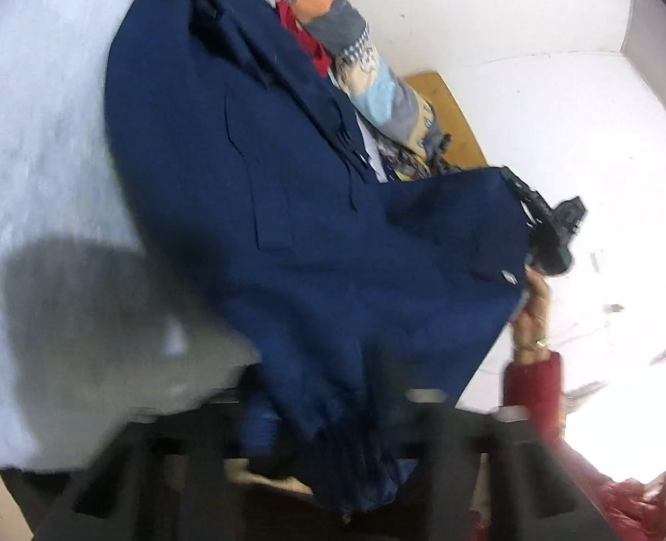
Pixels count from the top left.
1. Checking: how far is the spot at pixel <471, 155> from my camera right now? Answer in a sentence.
The depth of the spot at pixel <471, 155> is 109.5 cm.
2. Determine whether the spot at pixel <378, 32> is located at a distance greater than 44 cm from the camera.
yes
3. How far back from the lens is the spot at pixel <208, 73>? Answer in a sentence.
The camera is separated from the spot at pixel <208, 73> by 16.4 cm.
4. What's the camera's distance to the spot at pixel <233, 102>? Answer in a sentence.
The range from the camera to the spot at pixel <233, 102> is 18.9 cm.
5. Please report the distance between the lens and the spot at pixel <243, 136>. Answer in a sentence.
The range from the camera to the spot at pixel <243, 136> is 19.1 cm.
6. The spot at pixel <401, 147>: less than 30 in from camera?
no
